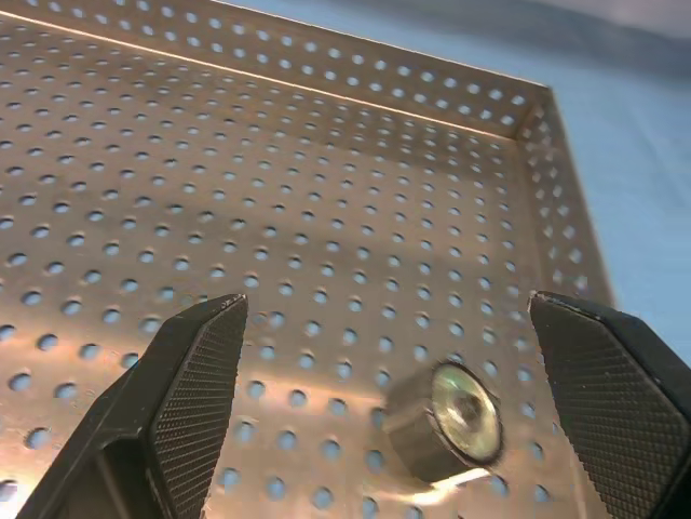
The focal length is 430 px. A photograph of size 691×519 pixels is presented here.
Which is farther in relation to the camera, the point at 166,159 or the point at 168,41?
the point at 168,41

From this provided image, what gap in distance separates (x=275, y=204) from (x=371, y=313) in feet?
0.251

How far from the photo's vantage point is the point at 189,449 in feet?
0.224

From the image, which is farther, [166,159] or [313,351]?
[166,159]

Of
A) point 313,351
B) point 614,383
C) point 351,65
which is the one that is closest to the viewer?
point 614,383

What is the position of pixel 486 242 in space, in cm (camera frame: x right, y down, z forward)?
(8.5, -0.8, 24.9)

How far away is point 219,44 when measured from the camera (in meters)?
0.285

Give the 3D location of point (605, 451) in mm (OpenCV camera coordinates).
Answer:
(48, 35, 76)

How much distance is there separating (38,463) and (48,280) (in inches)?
2.82

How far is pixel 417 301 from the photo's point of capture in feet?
0.703

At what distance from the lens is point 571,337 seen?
0.282 feet

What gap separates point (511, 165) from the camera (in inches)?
11.67

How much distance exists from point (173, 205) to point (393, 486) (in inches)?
6.33

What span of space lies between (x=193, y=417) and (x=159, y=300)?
12.4 centimetres

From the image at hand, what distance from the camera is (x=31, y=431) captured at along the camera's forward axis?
14.4cm

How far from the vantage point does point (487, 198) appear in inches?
10.69

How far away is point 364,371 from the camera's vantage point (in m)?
0.186

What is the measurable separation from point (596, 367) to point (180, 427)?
73 millimetres

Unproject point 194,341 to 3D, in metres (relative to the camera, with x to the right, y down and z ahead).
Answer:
(-0.025, 0.014, 0.073)

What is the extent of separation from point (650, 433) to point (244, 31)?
29.5cm

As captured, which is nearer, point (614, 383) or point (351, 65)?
point (614, 383)

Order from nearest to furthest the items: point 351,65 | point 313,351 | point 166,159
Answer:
point 313,351 < point 166,159 < point 351,65

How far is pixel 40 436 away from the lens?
0.144 metres
